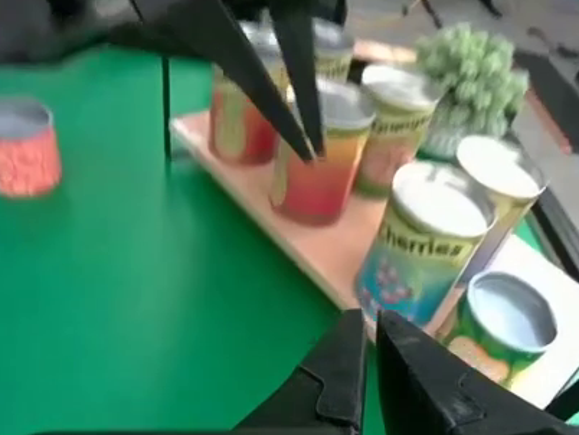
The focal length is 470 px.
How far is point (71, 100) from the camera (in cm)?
50.5
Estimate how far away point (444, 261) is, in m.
0.282
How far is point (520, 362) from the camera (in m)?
0.285
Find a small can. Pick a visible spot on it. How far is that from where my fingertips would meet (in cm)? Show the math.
Where the fingertips would meet: at (380, 336), depth ≈ 10.9 cm
Small can: at (311, 186), depth ≈ 35.1 cm
Forward = object depth − fingertip depth = 35.1 − 10.9 = 24.2 cm
Right of the fingertips ≈ -2.8 cm
Down from the fingertips ≈ -7.0 cm
Total distance = √(forward² + right² + down²) = √(24.2² + (-2.8)² + (-7.0)²) = 25.3 cm
